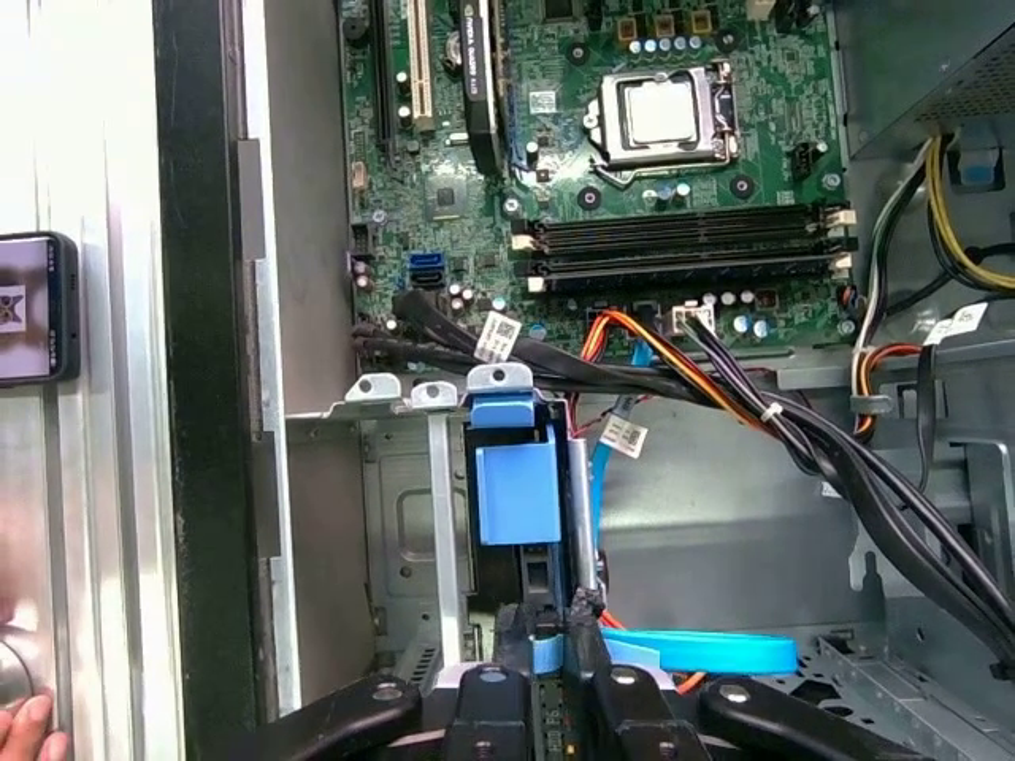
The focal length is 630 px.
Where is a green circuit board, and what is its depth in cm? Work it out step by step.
Location: (428, 202)
Endpoints: (349, 175), (844, 175)
Span in the image = 844 - 349 = 495 px
Real span: about 24.4 cm
Depth = focal length * real span / span in the image = 630 * 24.4 / 495 = 31.1 cm
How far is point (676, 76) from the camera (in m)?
0.306
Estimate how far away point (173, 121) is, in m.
0.156
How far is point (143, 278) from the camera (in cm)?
33.6
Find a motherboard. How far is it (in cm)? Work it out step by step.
Location: (565, 159)
Endpoints: (348, 175), (844, 175)
Span in the image = 844 - 348 = 496 px
Real span: about 24.5 cm
Depth = focal length * real span / span in the image = 630 * 24.5 / 496 = 31.1 cm
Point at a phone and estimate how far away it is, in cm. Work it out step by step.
Location: (40, 347)
Endpoints: (40, 232), (40, 382)
Span in the image = 382 - 232 = 150 px
Real span: about 7.9 cm
Depth = focal length * real span / span in the image = 630 * 7.9 / 150 = 33.2 cm
